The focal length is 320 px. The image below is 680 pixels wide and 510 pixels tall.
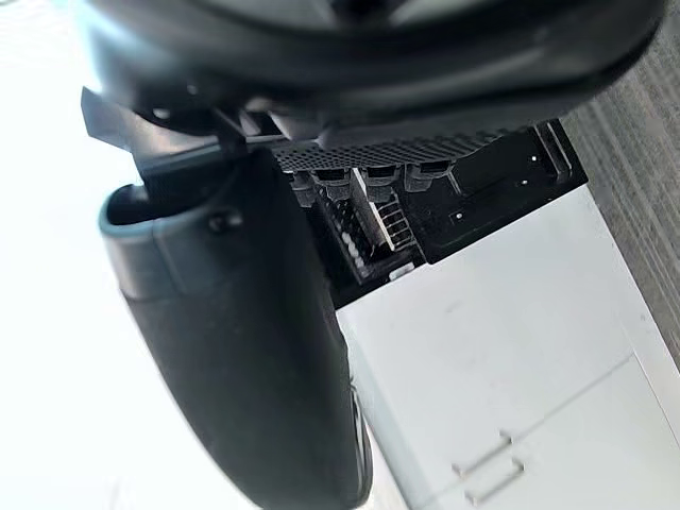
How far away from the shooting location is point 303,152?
85 mm

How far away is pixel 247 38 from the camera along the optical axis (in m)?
0.044

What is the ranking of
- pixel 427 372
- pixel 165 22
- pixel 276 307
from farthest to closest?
1. pixel 427 372
2. pixel 276 307
3. pixel 165 22

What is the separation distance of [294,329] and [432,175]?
0.084 meters

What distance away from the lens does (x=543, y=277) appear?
77.5 cm

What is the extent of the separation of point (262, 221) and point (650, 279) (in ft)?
3.645

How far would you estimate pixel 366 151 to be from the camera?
0.302 feet

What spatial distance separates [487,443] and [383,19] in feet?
2.652

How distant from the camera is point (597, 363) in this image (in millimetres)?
772

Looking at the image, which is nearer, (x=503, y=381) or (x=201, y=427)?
(x=201, y=427)

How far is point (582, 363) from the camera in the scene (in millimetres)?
762

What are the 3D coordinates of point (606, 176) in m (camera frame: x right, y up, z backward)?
(0.672, 0.216, -0.837)

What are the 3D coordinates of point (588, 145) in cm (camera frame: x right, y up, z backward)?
(63.4, 30.3, -84.9)

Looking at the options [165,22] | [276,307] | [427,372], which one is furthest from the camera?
[427,372]

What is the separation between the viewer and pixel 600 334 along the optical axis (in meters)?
0.786

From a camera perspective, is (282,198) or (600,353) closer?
(282,198)

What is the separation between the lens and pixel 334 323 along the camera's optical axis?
0.267 feet

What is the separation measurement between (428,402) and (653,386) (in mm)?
618

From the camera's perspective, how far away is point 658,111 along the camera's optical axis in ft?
2.240

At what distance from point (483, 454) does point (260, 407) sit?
774 mm

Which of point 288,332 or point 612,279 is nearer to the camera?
point 288,332

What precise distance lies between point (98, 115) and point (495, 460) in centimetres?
83.8

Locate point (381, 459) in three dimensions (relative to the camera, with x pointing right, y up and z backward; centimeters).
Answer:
(6.6, -38.0, -61.5)
